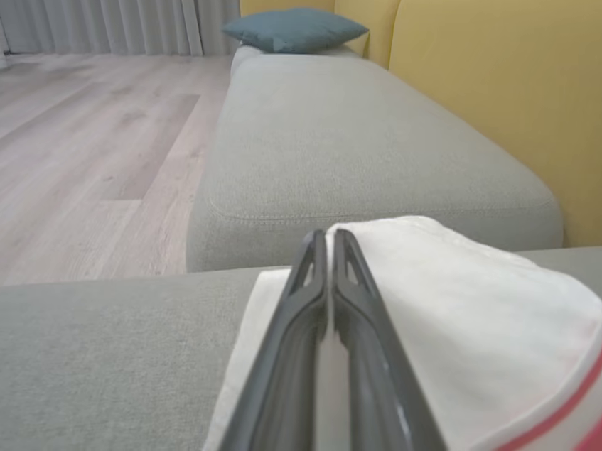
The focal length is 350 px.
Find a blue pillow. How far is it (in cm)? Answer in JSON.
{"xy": [295, 30], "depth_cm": 138.3}
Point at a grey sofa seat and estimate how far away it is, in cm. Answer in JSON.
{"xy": [339, 148], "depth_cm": 55.3}
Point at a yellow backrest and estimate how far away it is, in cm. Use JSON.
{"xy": [601, 57], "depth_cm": 50.0}
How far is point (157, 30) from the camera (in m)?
3.064
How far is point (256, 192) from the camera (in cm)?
46.3
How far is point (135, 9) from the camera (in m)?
2.956
